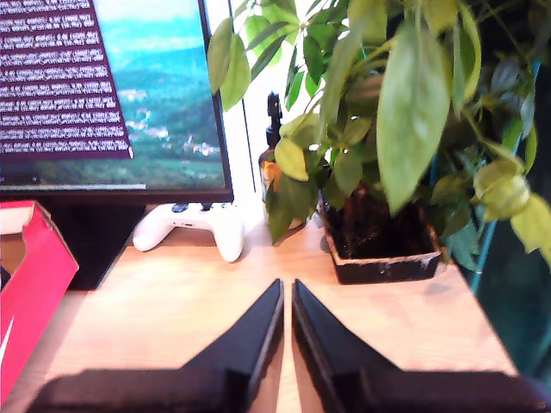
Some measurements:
> Depth of the potted plant at pixel <379, 129> from the viewer? (Unit: metres) Round it. (Use "missing" if it's out of view.)
0.17 meters
> Which is more close to camera, pixel <234, 232> or pixel <53, 166>?
pixel <53, 166>
> How far away does pixel <395, 249> sit from the point where this was shot? (Unit: metres) Round it.
0.50 meters
> Along the viewing direction, how far away is the white game controller? (Unit: metres) Round it. (Use "missing" if it's out of view.)
0.54 meters
